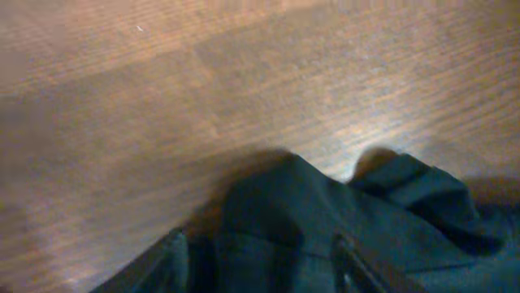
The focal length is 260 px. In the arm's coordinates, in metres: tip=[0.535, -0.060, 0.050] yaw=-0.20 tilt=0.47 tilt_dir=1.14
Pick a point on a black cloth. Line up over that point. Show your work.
Black cloth: at (284, 211)
Going straight down, the gripper lands at: (249, 211)
Error right in the picture ≈ 0.018 m
Error up in the picture ≈ 0.000 m
Picture right, in the arm's axes = (cos(yaw), sin(yaw)) = (cos(-0.20), sin(-0.20)) = (0.980, -0.199)
Picture up, in the arm's axes = (-sin(yaw), cos(yaw)) = (0.199, 0.980)
Move = error right × picture right + error up × picture up = 0.018 × (0.980, -0.199) + 0.000 × (0.199, 0.980) = (0.018, -0.004) m
Goal = tip + move = (0.535, -0.060) + (0.018, -0.004) = (0.553, -0.064) m
Distance to move = √(0.018² + (-0.004)²) = 0.018 m
Lined up before the move (within 0.02 m)? 0.018 < 0.02, so yes
